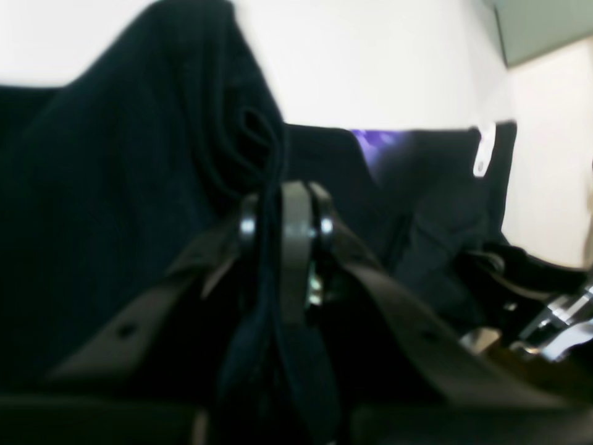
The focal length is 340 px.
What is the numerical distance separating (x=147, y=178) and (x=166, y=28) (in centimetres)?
8.9

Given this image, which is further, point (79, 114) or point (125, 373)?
point (79, 114)

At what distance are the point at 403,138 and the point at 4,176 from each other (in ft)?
1.041

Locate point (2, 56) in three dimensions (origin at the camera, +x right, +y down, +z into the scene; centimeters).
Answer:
(-15.2, -8.6, 16.3)

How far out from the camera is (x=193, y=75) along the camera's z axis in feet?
0.647

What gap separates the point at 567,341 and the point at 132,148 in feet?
1.300

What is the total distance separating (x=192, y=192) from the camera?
0.657 ft

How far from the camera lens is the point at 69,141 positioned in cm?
17.3

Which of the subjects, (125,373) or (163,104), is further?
(163,104)

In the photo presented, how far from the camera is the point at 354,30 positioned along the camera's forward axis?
12.56 inches

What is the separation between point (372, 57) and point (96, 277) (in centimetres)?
30.4

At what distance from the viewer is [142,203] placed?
0.191 meters

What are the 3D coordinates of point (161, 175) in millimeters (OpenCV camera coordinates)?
(-81, -28, 196)

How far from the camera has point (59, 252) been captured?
166 mm

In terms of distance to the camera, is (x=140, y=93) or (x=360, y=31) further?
(x=360, y=31)

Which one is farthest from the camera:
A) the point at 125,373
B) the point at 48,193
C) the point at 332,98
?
the point at 332,98

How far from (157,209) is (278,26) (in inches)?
7.12

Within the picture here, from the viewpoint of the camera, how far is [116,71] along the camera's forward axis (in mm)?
185

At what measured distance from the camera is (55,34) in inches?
6.98

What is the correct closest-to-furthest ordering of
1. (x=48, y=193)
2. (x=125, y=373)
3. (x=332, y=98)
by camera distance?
(x=125, y=373)
(x=48, y=193)
(x=332, y=98)

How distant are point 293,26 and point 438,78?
19.7cm

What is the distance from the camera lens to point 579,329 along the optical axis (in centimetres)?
31.3

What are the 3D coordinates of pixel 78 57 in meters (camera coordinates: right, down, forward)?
(-0.123, -0.093, 0.182)
